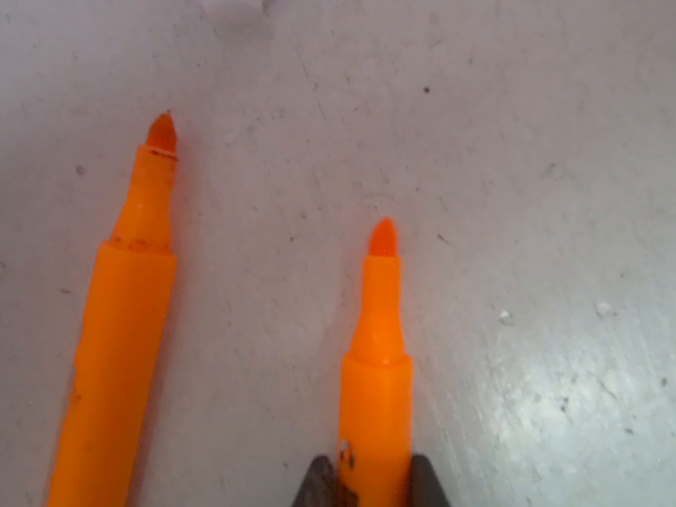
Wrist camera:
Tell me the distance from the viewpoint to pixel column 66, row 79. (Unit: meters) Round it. 0.10 meters
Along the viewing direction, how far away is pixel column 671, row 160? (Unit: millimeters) 92 millimeters
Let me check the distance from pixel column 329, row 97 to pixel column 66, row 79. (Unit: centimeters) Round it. 6 centimeters
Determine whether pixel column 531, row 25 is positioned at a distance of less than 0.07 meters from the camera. Nope
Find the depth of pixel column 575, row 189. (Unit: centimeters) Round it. 9 centimeters
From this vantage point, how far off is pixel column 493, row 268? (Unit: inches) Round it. 4 inches
